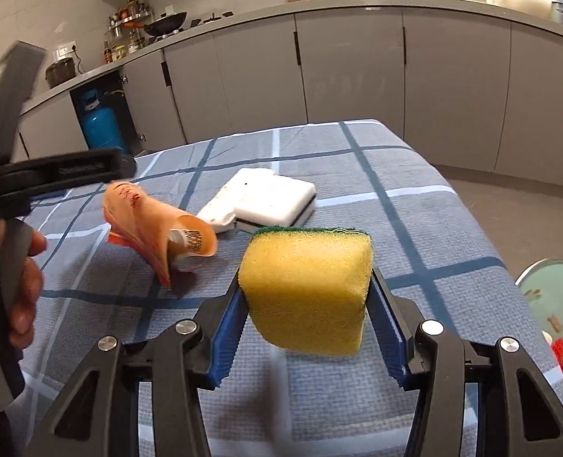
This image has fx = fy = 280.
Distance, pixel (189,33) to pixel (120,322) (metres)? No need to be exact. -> 1.42 m
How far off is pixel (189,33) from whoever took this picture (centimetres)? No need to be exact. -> 108 cm
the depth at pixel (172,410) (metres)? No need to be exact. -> 0.05 m
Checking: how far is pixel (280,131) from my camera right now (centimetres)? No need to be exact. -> 42 cm
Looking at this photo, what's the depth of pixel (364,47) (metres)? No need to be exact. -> 0.85 m
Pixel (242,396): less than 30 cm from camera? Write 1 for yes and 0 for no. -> 1
